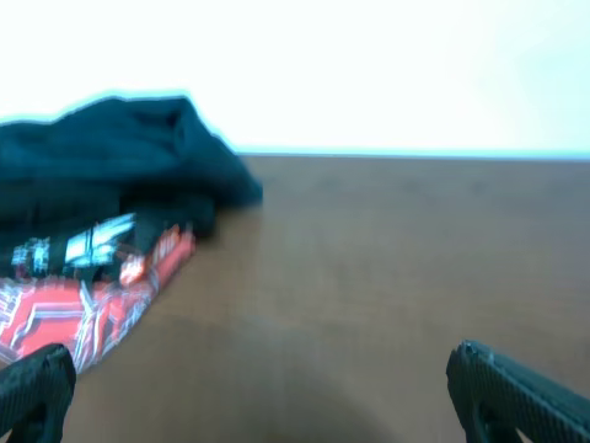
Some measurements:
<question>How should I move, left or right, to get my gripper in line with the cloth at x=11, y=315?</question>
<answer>Left, as far as I can tell.</answer>
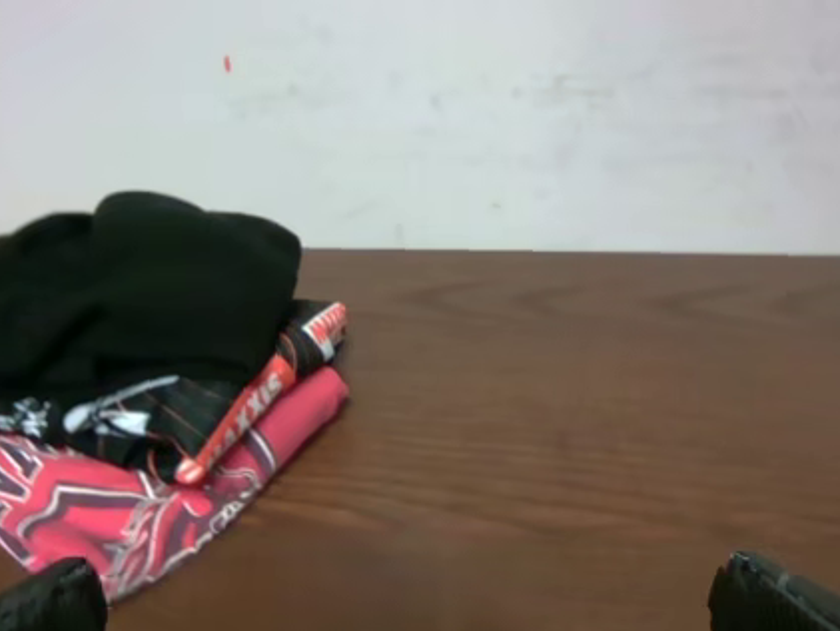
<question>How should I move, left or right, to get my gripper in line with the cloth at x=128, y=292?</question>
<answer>Left, as far as I can tell.</answer>
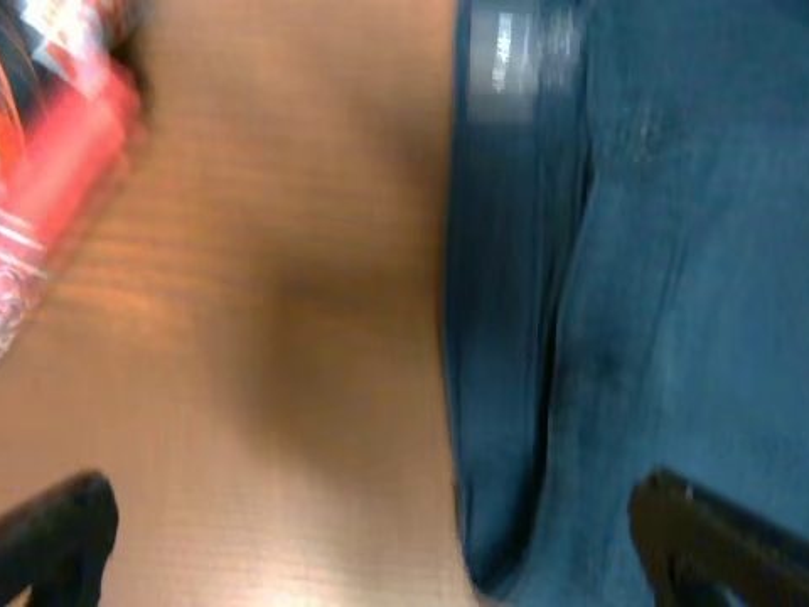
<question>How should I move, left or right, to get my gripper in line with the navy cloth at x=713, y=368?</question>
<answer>Right, as far as I can tell.</answer>
